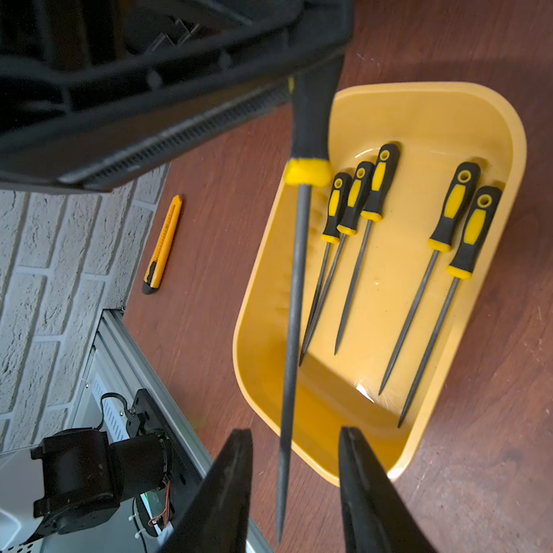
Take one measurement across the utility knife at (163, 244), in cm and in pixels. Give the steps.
Real size ~ 15.3 cm
Edges: (148, 293), (179, 194)
Size in pixels = sqrt((179 - 148)**2 + (293 - 194)**2) = 104 px
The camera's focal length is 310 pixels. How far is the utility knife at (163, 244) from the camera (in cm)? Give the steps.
Distance from the camera = focal length * real size / size in pixels = 310 * 15.3 / 104 = 45.6 cm
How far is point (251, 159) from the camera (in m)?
0.39
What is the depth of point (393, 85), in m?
0.21
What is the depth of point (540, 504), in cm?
18.5
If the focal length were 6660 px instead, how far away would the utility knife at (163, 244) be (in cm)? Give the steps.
Distance from the camera = focal length * real size / size in pixels = 6660 * 15.3 / 104 = 979.8 cm
